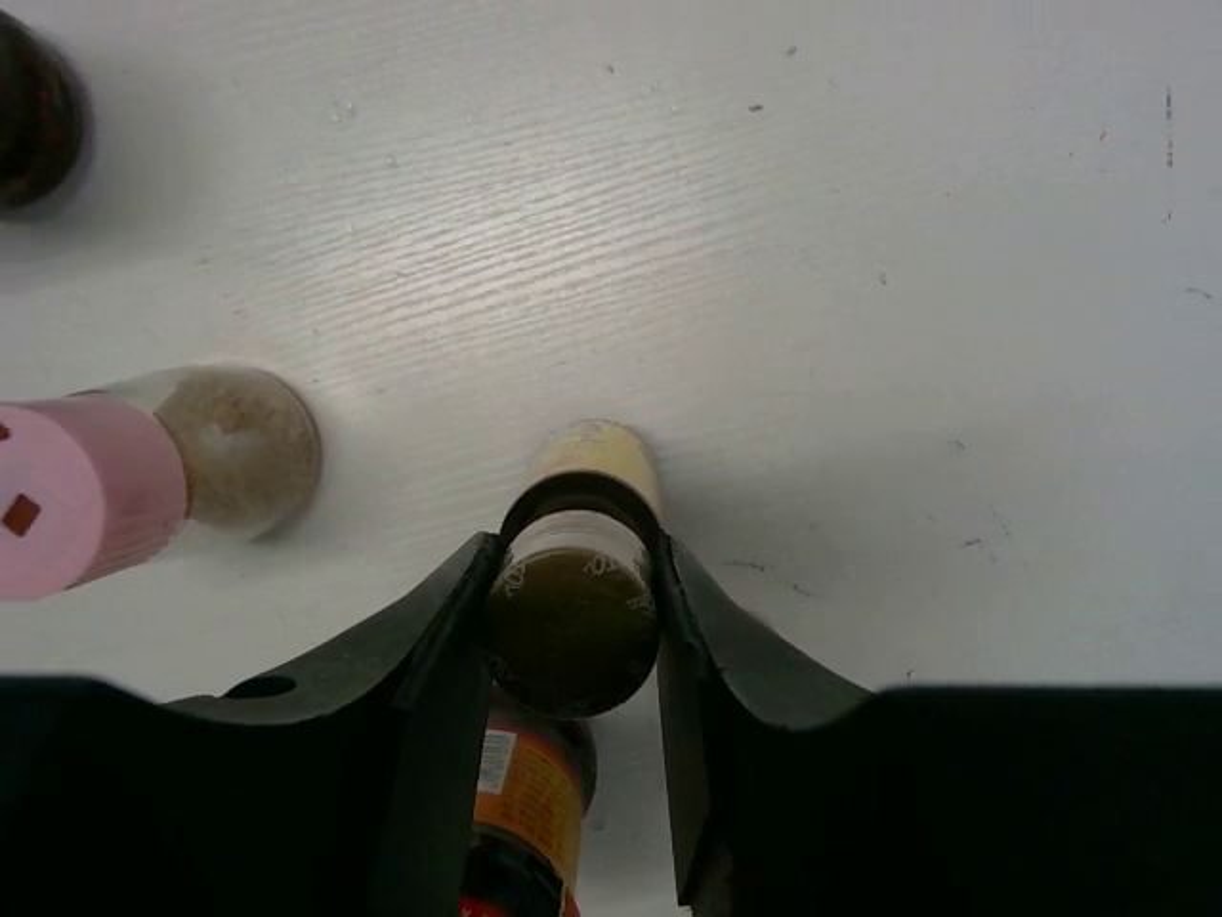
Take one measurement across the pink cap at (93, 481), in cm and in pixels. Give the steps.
Actual span ≈ 4.5 cm
Endpoints: (93, 396), (93, 579)
Apparent span = 579 − 396 = 183 px
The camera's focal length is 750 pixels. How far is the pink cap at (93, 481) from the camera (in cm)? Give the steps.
Depth = focal length × actual span ÷ apparent span = 750 × 4.5 ÷ 183 = 18.4 cm
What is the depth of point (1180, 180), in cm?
25.8
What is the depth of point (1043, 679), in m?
0.283
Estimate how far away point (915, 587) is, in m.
0.279
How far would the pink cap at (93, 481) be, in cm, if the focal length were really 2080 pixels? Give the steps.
Depth = focal length × actual span ÷ apparent span = 2080 × 4.5 ÷ 183 = 51.1 cm
